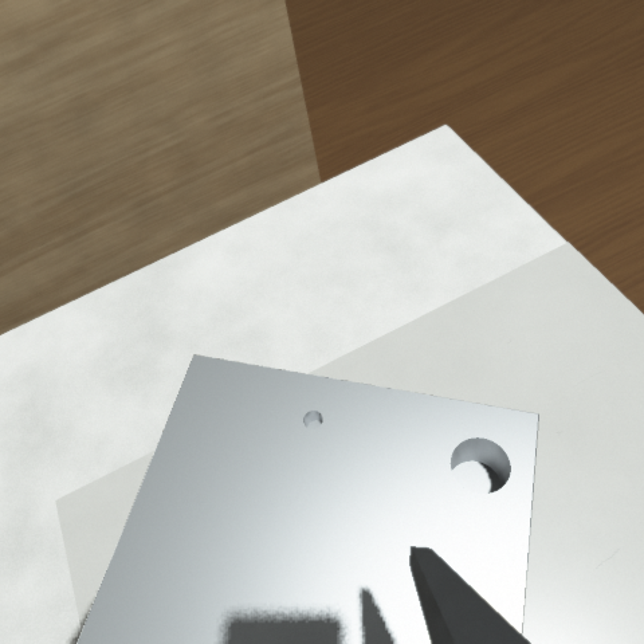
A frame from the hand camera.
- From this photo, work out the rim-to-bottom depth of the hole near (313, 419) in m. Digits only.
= 0.010
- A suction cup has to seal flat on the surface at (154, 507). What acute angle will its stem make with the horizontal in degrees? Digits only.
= 90
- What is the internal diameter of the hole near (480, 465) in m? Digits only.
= 0.021
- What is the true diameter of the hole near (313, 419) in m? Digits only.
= 0.008
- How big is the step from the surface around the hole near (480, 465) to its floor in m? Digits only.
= 0.027
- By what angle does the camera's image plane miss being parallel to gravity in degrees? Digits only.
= 57
